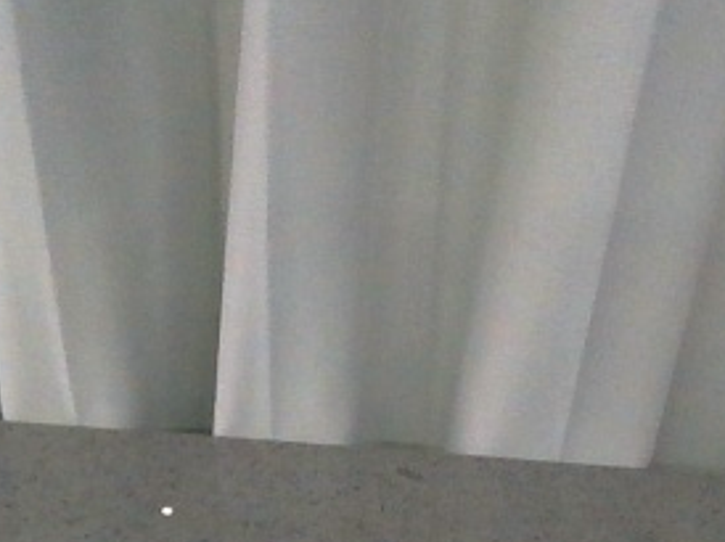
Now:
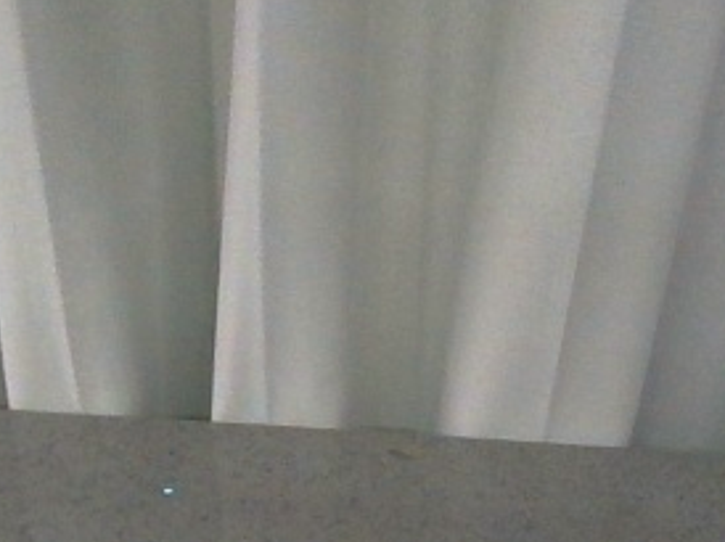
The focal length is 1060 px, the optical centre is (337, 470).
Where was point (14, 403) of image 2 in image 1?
[7, 415]
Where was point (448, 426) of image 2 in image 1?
[460, 445]
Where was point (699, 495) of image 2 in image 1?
[723, 521]
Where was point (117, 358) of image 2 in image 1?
[116, 369]
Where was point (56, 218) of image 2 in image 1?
[52, 224]
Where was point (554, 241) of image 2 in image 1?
[575, 254]
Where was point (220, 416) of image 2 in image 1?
[223, 430]
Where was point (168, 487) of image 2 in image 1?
[167, 507]
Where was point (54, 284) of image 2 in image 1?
[49, 292]
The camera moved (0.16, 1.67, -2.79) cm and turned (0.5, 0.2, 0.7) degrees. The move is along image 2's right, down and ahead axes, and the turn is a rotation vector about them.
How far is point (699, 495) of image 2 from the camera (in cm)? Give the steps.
Match in image 1: (723, 521)
Lens distortion: small
Corrected for the turn = (723, 521) rotated by (-0.5, -0.2, -0.7) degrees = (720, 526)
Parallax in y = 526 - 495 = 31 px
Pixels from centre = 526 - 470 = 56 px
Depth = (focal length * move down - pixels from centre * move ahead) / parallax = (1060 * 1.67 - 56 * (-2.79)) / 31 = (1770.2 - (-156.24)) / 31 = 1926.44 / 31 = 62.1 cm
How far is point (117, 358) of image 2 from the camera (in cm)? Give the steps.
Match in image 1: (116, 369)
Lens distortion: small
Corrected for the turn = (116, 369) rotated by (-0.5, -0.2, -0.7) degrees = (111, 381)
Parallax in y = 381 - 358 = 23 px
Pixels from centre = 381 - 470 = -89 px
Depth = (focal length * move down - pixels from centre * move ahead) / parallax = (1060 * 1.67 - (-89) * (-2.79)) / 23 = (1770.2 - 248.31) / 23 = 1521.89 / 23 = 66.2 cm
